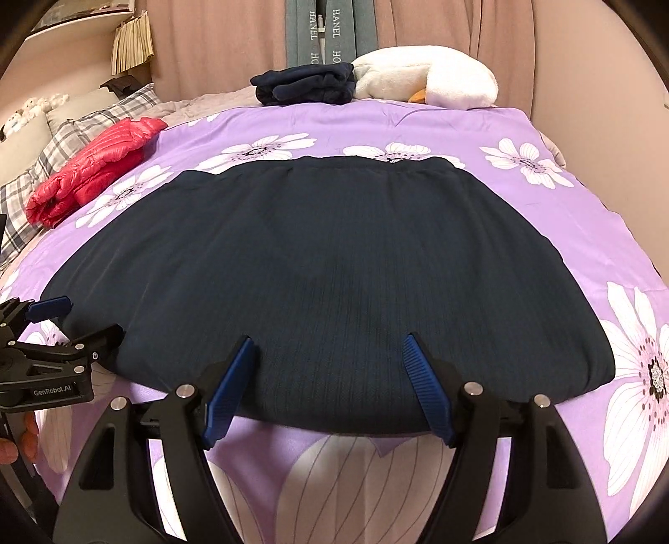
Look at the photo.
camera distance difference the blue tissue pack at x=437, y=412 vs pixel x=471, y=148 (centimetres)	can't see any blue tissue pack
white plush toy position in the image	x=422, y=77
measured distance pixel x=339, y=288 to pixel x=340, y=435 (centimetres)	8.3
